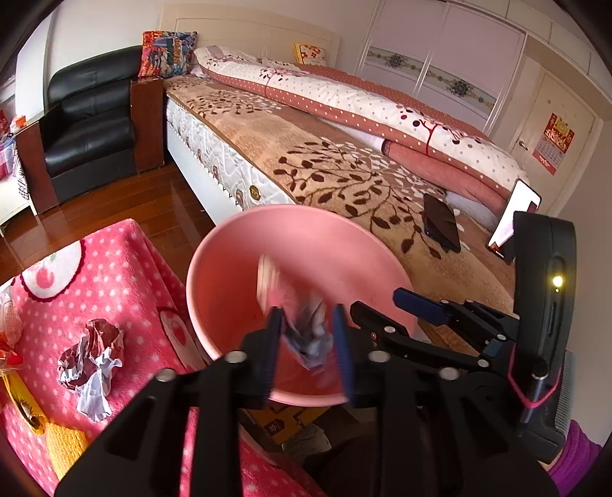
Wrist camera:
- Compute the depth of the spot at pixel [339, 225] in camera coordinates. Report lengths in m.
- 0.30 meters
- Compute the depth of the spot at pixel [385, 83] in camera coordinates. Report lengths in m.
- 2.15 meters
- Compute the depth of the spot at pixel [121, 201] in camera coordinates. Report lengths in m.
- 0.91 meters
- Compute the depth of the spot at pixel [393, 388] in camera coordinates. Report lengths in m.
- 0.06 meters
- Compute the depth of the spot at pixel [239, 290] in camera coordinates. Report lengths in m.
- 0.30 meters
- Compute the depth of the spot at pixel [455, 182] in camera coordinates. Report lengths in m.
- 0.42 meters
